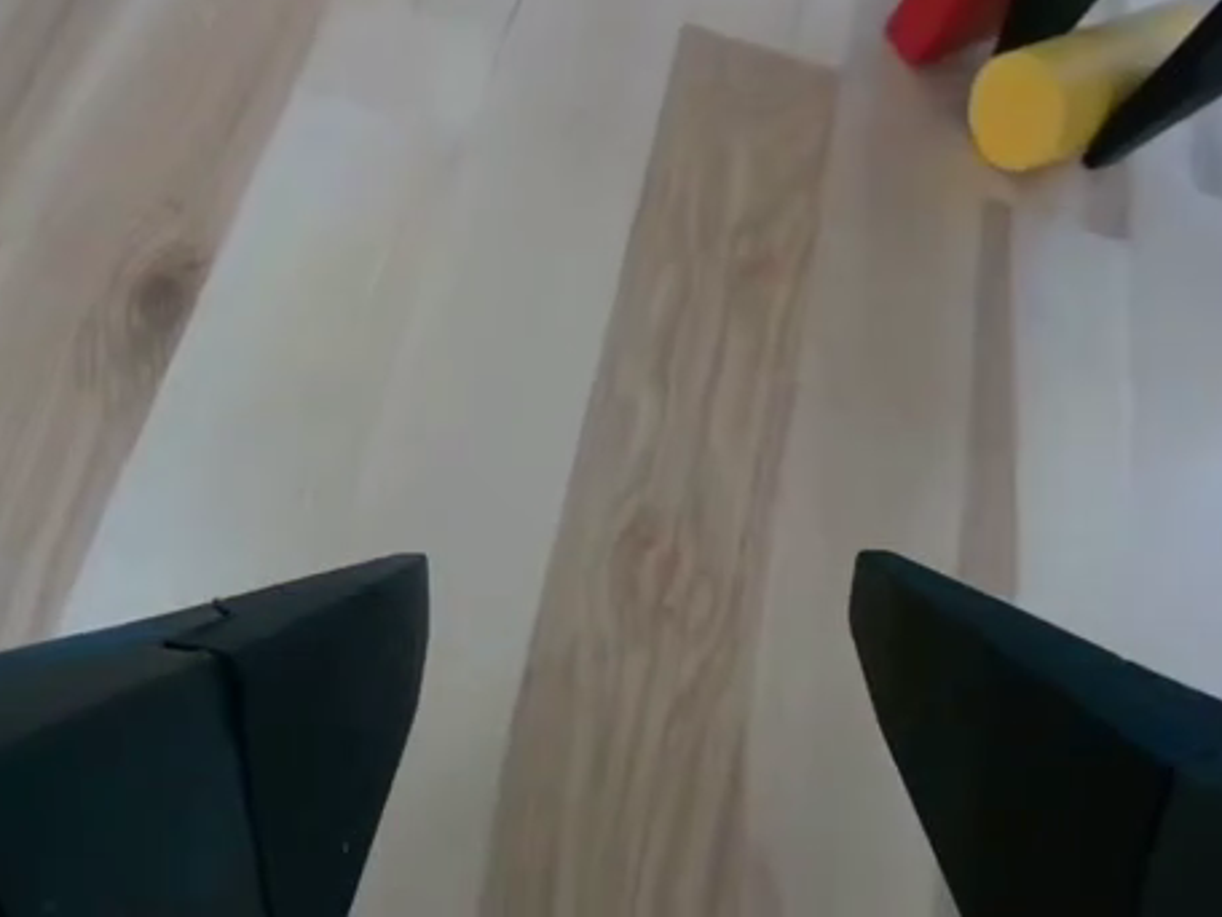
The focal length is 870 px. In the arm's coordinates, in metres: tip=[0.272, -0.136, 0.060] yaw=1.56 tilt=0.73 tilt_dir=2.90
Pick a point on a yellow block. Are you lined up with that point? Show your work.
Yellow block: at (1051, 87)
Spot straight below the gripper: (545, 661)
Error right in the picture ≈ 0.121 m
Error up in the picture ≈ 0.136 m
Picture right, in the arm's axes = (cos(yaw), sin(yaw)) = (cos(1.56), sin(1.56)) = (0.011, 1.000)
Picture up, in the arm's axes = (-sin(yaw), cos(yaw)) = (-1.000, 0.011)
Move = error right · picture right + error up · picture up = 0.121 · (0.011, 1.000) + 0.136 · (-1.000, 0.011) = (-0.135, 0.122) m
Target = tip + move = (0.272, -0.136) + (-0.135, 0.122) = (0.137, -0.014) m
Length of the move = √((-0.135)² + 0.122²) = 0.182 m
Lined up (within 0.02 m)? 0.182 ≥ 0.02, so no
